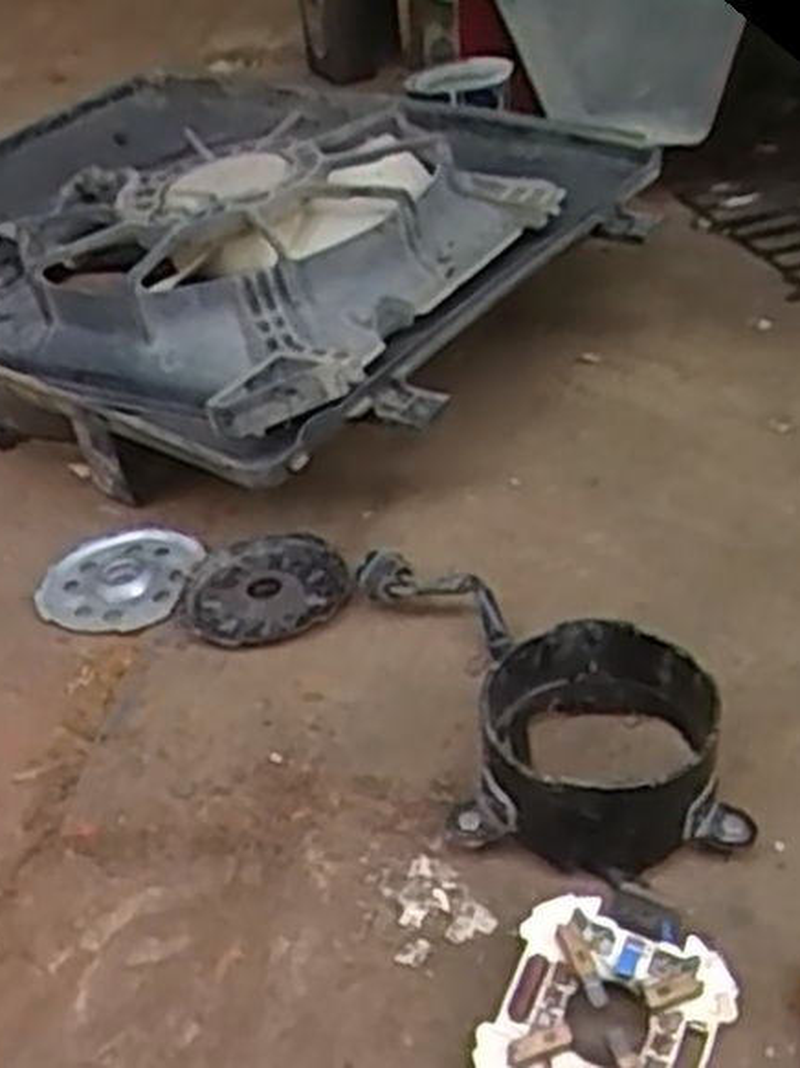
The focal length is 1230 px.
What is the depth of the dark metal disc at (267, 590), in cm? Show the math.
Endpoints: (182, 613), (350, 571)
True span: about 10.7 cm
Span in pixels = sqrt((350 - 182)^2 + (613 - 571)^2) = 173 px
Distance = focal length * true span / span in pixels = 1230 * 10.7 / 173 = 76.1 cm
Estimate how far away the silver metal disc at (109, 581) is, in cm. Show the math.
Endpoints: (33, 601), (206, 555)
True span: about 11.8 cm
Span in pixels = sqrt((206 - 33)^2 + (601 - 555)^2) = 179 px
Distance = focal length * true span / span in pixels = 1230 * 11.8 / 179 = 81.1 cm
